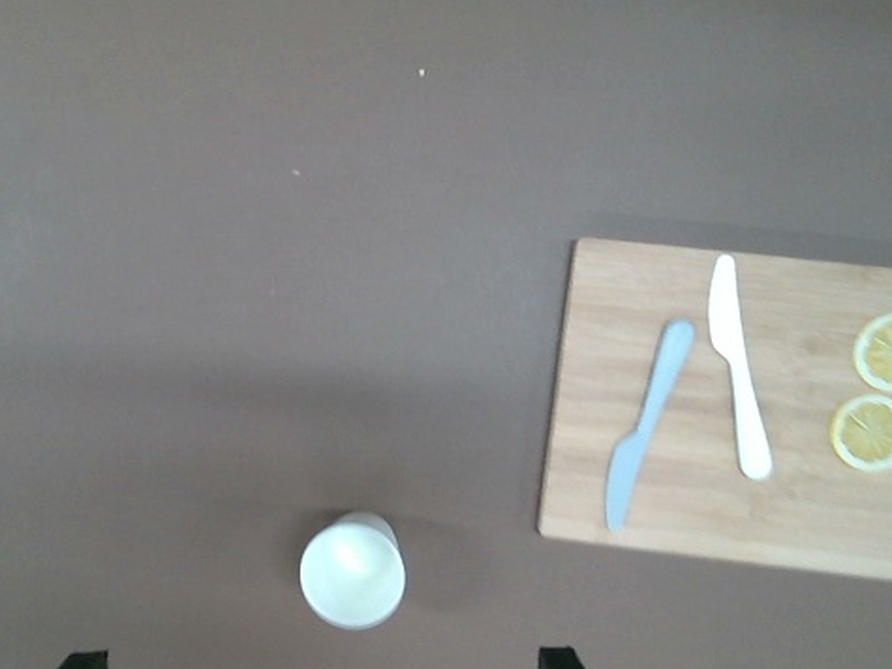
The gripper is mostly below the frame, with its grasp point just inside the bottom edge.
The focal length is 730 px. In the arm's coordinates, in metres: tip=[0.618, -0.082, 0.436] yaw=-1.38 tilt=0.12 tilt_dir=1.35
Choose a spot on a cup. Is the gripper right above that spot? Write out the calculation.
Cup: pixel (353, 570)
Going straight down, the gripper lands at: (411, 430)
Offset right in the picture ≈ -0.040 m
Offset up in the picture ≈ -0.098 m
Picture right, in the arm's axes = (cos(yaw), sin(yaw)) = (cos(-1.38), sin(-1.38)) = (0.190, -0.982)
Picture up, in the arm's axes = (-sin(yaw), cos(yaw)) = (0.982, 0.190)
Move = offset right × picture right + offset up × picture up = -0.040 × (0.190, -0.982) + (-0.098) × (0.982, 0.190) = (-0.104, 0.021) m
Goal = tip + move = (0.618, -0.082) + (-0.104, 0.021) = (0.514, -0.061) m
Length of the move = √((-0.104)² + 0.021²) = 0.106 m
Lined up (within 0.02 m)? 0.106 ≥ 0.02, so no
